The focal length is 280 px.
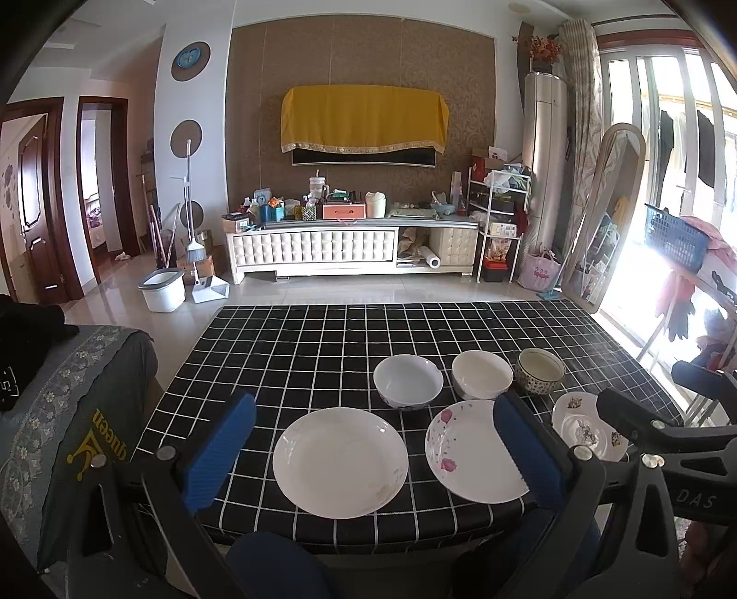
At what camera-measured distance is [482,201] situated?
5.911ft

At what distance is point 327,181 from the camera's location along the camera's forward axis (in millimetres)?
1883

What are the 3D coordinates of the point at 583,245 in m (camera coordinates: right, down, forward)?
(1.673, -0.502, 1.743)

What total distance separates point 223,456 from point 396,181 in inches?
82.95

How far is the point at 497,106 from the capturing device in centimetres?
163.0

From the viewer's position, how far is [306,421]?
383 millimetres

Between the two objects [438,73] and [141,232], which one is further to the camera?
[141,232]

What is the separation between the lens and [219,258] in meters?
1.896

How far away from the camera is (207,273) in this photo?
5.791ft

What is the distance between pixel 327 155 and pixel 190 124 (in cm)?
117.0

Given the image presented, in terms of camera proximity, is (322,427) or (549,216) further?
(549,216)

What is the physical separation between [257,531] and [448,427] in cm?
31.2

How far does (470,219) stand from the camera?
6.222 feet

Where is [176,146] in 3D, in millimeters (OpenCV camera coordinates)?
(-1542, -1271, 1530)

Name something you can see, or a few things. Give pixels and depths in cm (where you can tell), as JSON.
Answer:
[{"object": "white plate", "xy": [340, 461], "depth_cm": 33.5}, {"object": "patterned cover", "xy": [69, 406]}]

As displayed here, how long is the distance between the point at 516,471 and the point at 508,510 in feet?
0.213

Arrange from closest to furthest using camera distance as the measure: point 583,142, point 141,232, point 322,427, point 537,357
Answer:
point 322,427
point 537,357
point 583,142
point 141,232

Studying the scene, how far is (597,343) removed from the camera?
23.50 inches
